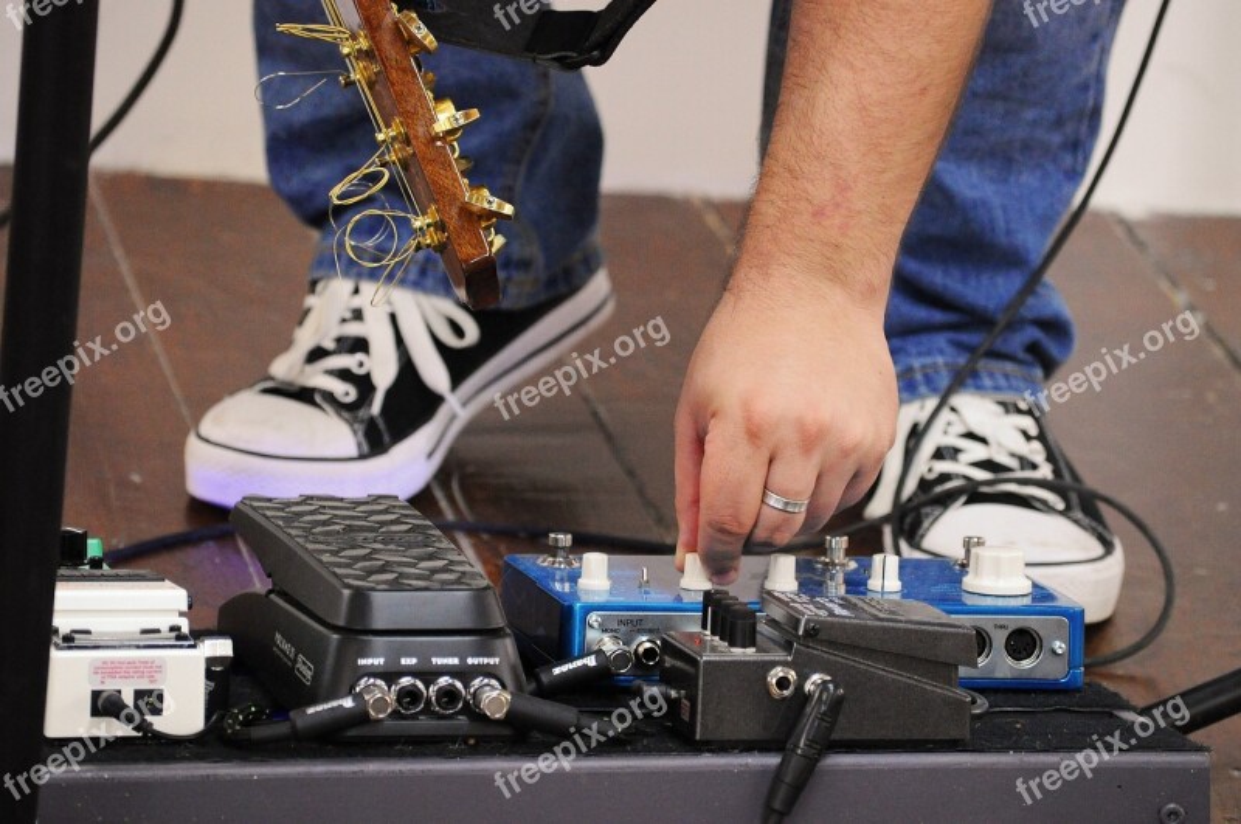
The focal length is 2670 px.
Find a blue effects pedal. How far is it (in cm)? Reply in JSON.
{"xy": [669, 607], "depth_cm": 99.7}
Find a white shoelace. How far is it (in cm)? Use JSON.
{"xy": [377, 337], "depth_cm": 137.8}
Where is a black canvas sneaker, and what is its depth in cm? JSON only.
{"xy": [377, 391], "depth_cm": 136.7}
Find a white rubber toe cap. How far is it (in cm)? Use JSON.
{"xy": [1041, 550], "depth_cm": 124.5}
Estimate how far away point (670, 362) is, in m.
1.665
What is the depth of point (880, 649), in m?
0.945
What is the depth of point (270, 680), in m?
0.974
